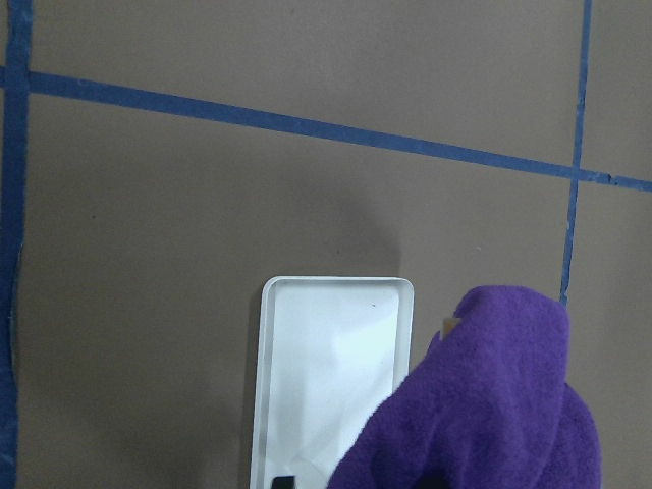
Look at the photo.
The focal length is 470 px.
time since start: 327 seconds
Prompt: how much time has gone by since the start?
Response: 327 seconds have gone by since the start.

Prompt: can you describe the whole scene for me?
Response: the view looks down on a dull brownish-grey surface marked with blue lines that cross each other. a white, round-cornered tray sits near the bottom, with a crumpled purple cloth overlapping its right side. some small dark shapes poke in at the bottom edge, probably the tips of a gripper.

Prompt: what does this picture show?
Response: a bunched-up purple cloth partly covers a white rectangular tray on a brownish-grey surface crossed by blue lines.

Prompt: Let me know whether the point at (415, 57) is farther from the camera than 20 centimetres.
Response: Yes

Prompt: Would you say the point at (327, 387) sits under 20 centimetres away from the camera?
Response: No

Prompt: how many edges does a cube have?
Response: a cube has 12 edges.

